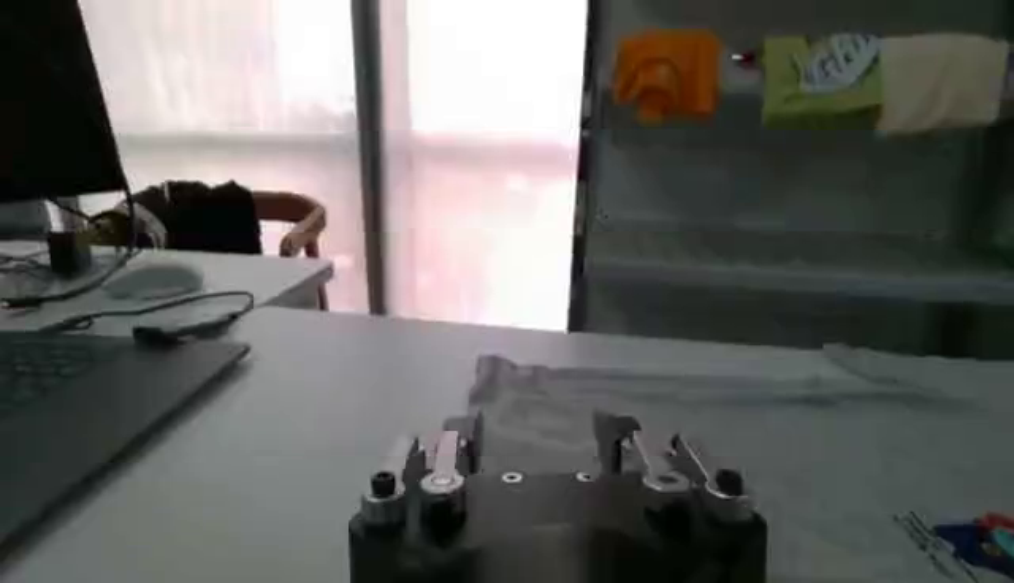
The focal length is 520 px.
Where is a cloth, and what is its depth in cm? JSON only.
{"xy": [945, 70], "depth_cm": 87.7}
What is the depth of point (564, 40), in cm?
145.3
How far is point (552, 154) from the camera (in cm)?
155.5
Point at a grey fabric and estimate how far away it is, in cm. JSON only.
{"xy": [889, 442], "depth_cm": 36.6}
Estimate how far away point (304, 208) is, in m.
1.60
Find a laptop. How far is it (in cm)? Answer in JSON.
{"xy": [92, 388], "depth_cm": 39.0}
